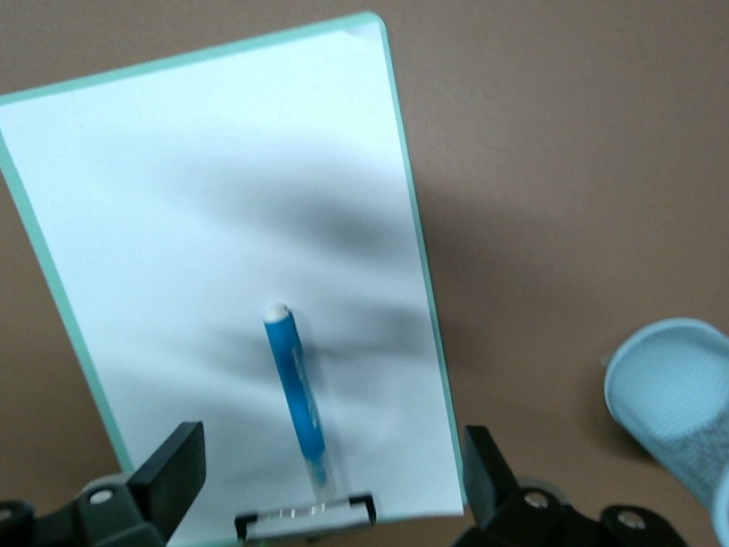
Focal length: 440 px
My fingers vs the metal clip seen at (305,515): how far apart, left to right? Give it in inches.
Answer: Roughly 1 in left.
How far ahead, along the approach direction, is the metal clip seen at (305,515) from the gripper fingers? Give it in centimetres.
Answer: That'd be 12 cm.
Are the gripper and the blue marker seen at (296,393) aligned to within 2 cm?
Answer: nope
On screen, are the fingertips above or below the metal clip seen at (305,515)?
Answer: The fingertips appear above the metal clip seen at (305,515) in the photo.
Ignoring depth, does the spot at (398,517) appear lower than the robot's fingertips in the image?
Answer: Yep.
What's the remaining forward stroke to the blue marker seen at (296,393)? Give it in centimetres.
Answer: I'd say 10 cm.
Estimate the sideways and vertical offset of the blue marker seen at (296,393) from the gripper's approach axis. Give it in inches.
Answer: You'd move 1 in left and 1 in down.
